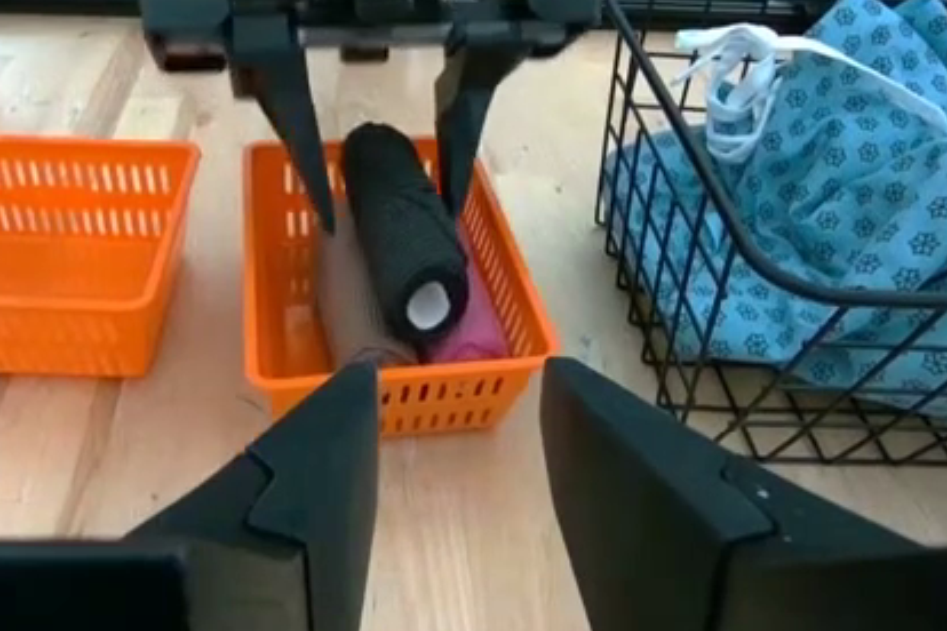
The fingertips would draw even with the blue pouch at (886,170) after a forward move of 21.9 cm.
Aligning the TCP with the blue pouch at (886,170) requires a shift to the right.
